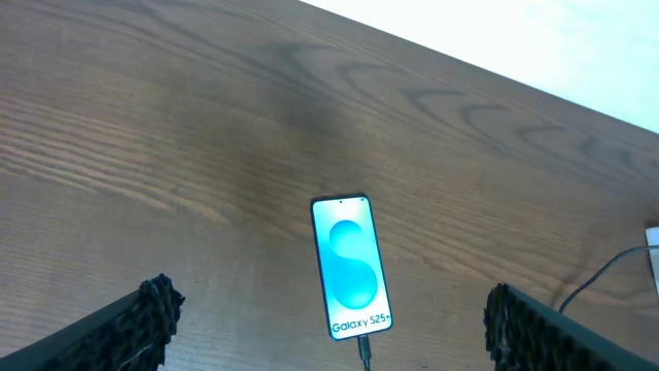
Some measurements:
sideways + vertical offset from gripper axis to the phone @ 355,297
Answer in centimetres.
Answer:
right: 2.7 / down: 20.8
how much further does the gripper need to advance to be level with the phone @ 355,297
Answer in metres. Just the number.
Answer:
0.214
